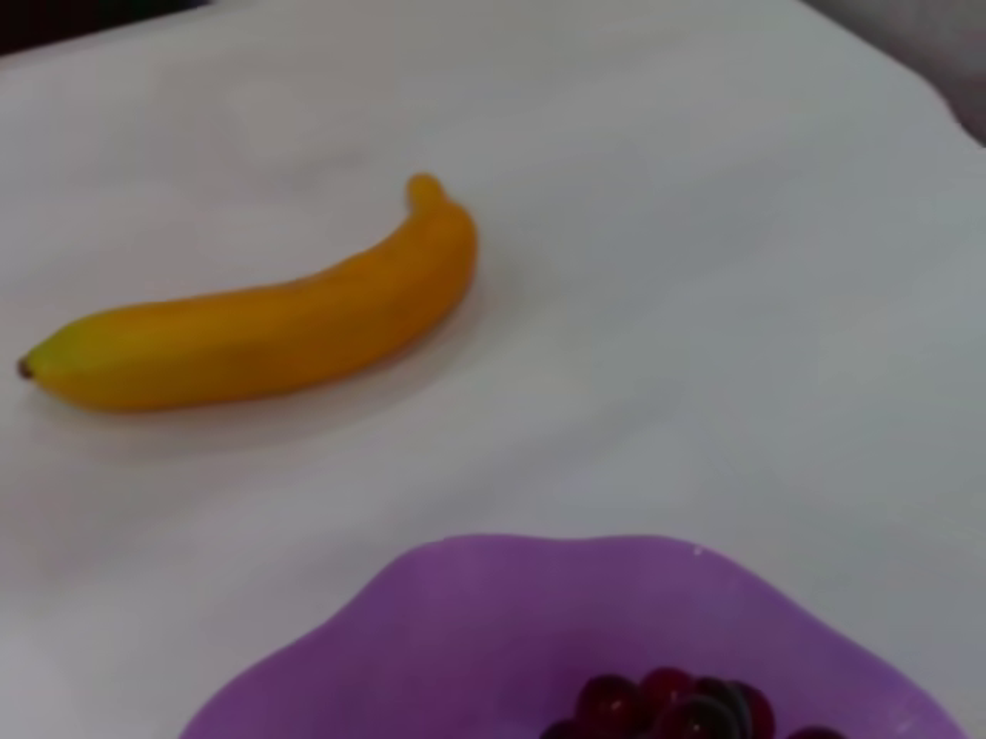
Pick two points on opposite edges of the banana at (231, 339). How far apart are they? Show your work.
True size ≈ 18.4 cm
Edges: (78, 405), (477, 234)
Size in the image = sqrt((477 - 78)^2 + (405 - 234)^2) = 434 px
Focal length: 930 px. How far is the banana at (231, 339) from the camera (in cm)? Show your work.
Depth = focal length * true size / size in the image = 930 * 18.4 / 434 = 39.4 cm
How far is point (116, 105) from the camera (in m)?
0.518
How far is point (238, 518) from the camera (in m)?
0.357
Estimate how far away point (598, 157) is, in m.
0.500
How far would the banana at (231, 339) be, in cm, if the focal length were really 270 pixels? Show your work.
Depth = focal length * true size / size in the image = 270 * 18.4 / 434 = 11.4 cm
